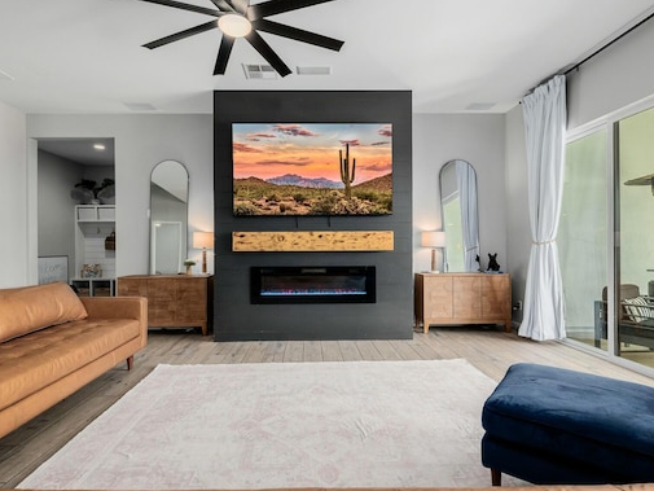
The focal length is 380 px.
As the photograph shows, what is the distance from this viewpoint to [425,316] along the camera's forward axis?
4652 millimetres

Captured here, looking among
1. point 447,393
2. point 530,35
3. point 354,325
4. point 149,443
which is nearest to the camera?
point 149,443

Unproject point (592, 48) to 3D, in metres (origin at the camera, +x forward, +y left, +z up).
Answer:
(3.56, -2.43, 1.81)

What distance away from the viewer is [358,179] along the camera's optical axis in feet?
14.3

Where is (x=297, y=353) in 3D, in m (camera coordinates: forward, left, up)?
(3.77, 0.31, -1.09)

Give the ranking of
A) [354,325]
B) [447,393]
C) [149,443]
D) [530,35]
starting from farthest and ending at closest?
[354,325]
[530,35]
[447,393]
[149,443]

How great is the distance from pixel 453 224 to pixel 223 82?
3.43 m

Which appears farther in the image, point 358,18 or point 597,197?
point 597,197

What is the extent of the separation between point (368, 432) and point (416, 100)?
398 centimetres

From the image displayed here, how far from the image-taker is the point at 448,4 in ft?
9.37

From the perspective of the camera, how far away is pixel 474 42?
3.41m

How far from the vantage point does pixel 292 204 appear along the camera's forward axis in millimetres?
4322

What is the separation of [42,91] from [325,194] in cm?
352

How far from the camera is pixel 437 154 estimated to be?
527cm

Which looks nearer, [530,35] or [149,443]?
[149,443]

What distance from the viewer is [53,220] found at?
21.3ft

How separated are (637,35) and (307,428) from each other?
13.0 feet

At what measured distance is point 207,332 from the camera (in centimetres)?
465

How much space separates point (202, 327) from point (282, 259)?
1.32m

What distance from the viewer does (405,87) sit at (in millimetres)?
4330

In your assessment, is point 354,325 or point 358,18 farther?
point 354,325

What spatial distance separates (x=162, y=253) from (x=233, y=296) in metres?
1.50

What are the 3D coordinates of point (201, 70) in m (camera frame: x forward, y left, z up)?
(3.85, 1.30, 1.80)
